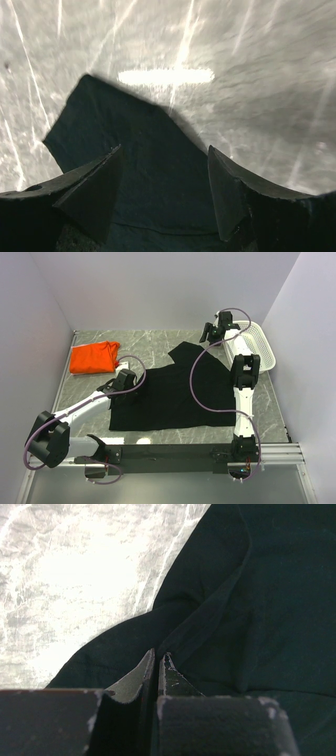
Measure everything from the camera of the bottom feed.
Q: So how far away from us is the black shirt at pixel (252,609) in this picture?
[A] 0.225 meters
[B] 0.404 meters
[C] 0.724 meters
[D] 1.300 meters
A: A
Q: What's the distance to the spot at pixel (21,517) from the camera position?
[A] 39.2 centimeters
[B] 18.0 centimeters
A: B
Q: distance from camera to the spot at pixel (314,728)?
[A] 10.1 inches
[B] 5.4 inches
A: A
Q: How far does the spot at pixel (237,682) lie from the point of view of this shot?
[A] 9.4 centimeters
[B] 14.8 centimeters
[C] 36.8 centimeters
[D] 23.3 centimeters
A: D
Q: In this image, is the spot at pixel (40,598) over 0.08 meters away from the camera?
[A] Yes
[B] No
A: A
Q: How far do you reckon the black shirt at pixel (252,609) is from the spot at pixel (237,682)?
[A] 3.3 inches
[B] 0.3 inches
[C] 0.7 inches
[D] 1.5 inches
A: A
